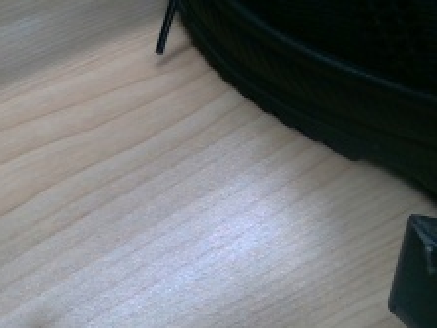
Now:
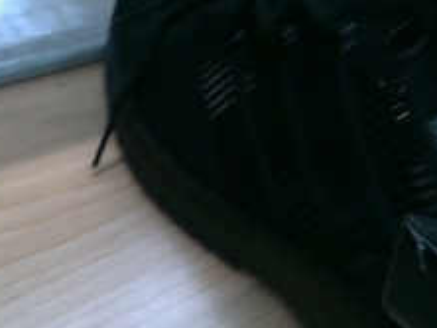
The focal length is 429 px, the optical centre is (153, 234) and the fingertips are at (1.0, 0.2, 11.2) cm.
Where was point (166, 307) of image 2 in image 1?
[274, 211]
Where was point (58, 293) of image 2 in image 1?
[137, 204]
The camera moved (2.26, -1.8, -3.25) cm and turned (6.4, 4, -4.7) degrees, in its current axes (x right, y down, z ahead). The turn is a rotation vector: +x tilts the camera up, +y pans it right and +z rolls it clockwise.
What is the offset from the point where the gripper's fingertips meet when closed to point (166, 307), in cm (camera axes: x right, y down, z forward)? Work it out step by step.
In image 1: (274, 211)
Lens distortion: small
Corrected for the turn = (274, 211) rotated by (-6.4, -4, 4.7) degrees = (242, 268)
Disparity in x = 242 - 166 = 76 px
Pixels from centre = 242 - 153 = 89 px
Depth = (focal length * move right - pixels from centre * move ahead) / disparity = (429 * 2.26 - 89 * (-3.25)) / 76 = (969.54 - (-289.25)) / 76 = 1258.79 / 76 = 16.6 cm
Right of the camera = (x - centre x) * depth / focal length = (166 - 153) * 16.6 / 429 = 0.5 cm
Down from the camera = (y - centre y) * depth / focal length = (307 - 234) * 16.6 / 429 = 2.8 cm
From the fingertips = (right, down, depth) - fingertips = (0.5, 2.8, 16.6) - (1.0, 0.2, 11.2) = (-0.5, 2.6, 5.4) cm
Between the fingers? no
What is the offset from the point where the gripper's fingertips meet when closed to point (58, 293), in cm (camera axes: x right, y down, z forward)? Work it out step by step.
In image 1: (137, 204)
Lens distortion: small
Corrected for the turn = (137, 204) rotated by (-6.4, -4, 4.7) degrees = (107, 249)
Disparity in x = 107 - 58 = 49 px
Pixels from centre = 107 - 153 = -46 px
Depth = (focal length * move right - pixels from centre * move ahead) / disparity = (429 * 2.26 - (-46) * (-3.25)) / 49 = (969.54 - 149.5) / 49 = 820.04 / 49 = 16.7 cm
Right of the camera = (x - centre x) * depth / focal length = (58 - 153) * 16.7 / 429 = -3.7 cm
Down from the camera = (y - centre y) * depth / focal length = (293 - 234) * 16.7 / 429 = 2.3 cm
From the fingertips = (right, down, depth) - fingertips = (-3.7, 2.3, 16.7) - (1.0, 0.2, 11.2) = (-4.7, 2.1, 5.5) cm
Between the fingers? no
